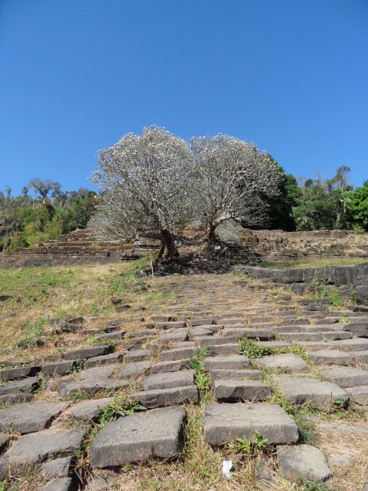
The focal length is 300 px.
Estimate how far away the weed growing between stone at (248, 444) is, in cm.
181.4
